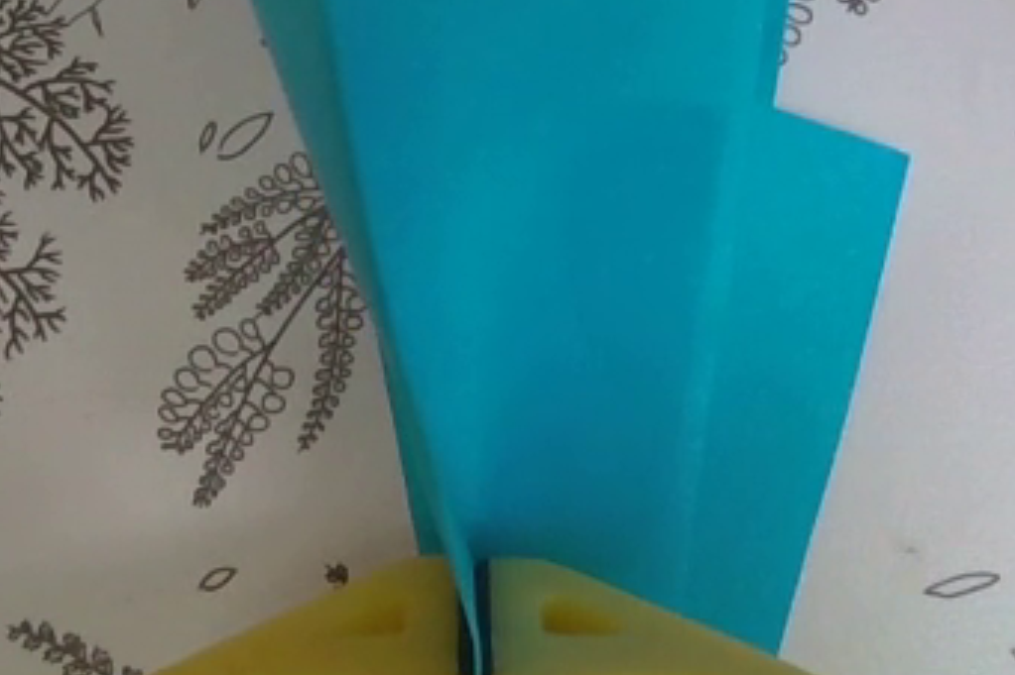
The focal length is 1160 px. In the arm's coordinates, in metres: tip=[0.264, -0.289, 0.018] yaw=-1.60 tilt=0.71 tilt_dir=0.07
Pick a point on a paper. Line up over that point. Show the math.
Paper: at (534, 132)
Going straight down, the gripper lands at: (479, 611)
Gap right in the image ≈ 0.006 m
Gap up in the image ≈ 0.038 m
Image right, in the arm's axes = (cos(yaw), sin(yaw)) = (cos(-1.60), sin(-1.60)) = (-0.029, -1.000)
Image up, in the arm's axes = (-sin(yaw), cos(yaw)) = (1.000, -0.029)
Move = gap right × image right + gap up × image up = 0.006 × (-0.029, -1.000) + 0.038 × (1.000, -0.029) = (0.038, -0.007) m
Target = tip + move = (0.264, -0.289) + (0.038, -0.007) = (0.302, -0.296) m
Distance to move = √(0.038² + (-0.007)²) = 0.039 m
Lined up to begin with (within 0.02 m)? 0.039 ≥ 0.02, so no
